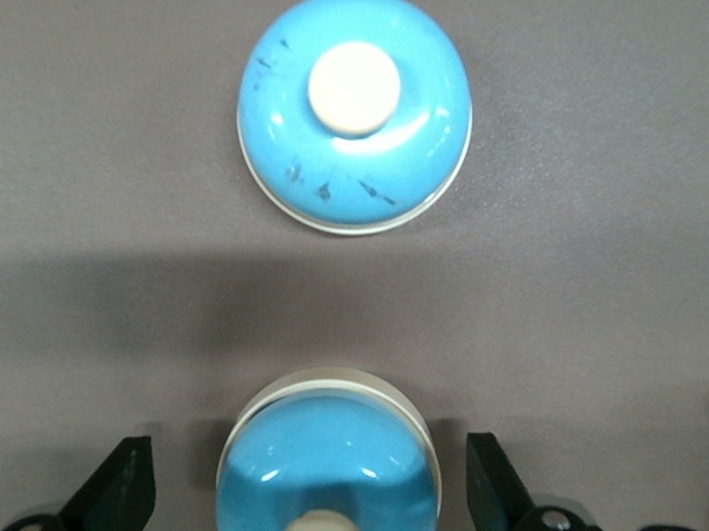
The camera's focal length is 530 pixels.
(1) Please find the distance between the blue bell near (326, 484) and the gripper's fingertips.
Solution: It's 4 centimetres.
